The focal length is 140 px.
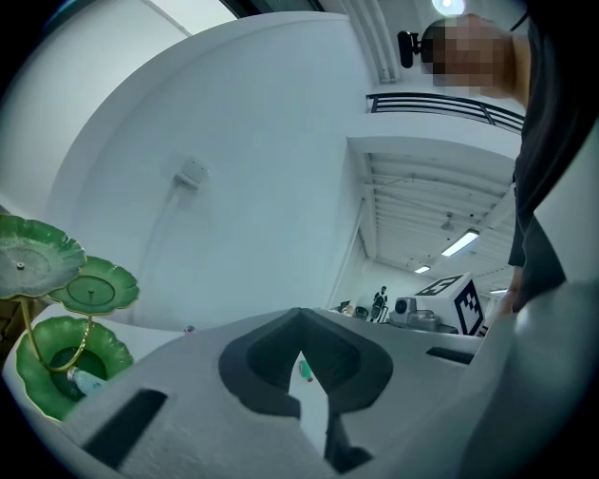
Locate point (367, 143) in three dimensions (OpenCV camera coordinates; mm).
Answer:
(671, -933, 1172)

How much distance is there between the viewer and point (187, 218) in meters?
0.410

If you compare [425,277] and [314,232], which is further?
[425,277]

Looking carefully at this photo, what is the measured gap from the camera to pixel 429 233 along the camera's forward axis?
94.63 inches

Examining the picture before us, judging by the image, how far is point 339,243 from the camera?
1699 mm

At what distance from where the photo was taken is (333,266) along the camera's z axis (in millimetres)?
1720

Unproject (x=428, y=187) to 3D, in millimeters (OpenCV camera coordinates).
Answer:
(1774, -706, 1515)

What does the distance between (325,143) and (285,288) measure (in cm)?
110.7

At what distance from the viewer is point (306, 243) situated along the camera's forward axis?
1.063 metres

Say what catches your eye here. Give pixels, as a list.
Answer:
- dish (94, 291)

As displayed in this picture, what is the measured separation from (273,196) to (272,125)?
0.347 m

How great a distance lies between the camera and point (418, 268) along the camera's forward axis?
3.920 metres

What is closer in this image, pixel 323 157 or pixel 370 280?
pixel 323 157

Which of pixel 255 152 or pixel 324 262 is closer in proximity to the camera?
pixel 255 152

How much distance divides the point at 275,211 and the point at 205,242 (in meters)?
0.377

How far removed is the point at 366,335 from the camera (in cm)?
5.9

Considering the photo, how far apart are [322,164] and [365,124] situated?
0.801m

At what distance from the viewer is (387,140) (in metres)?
1.035
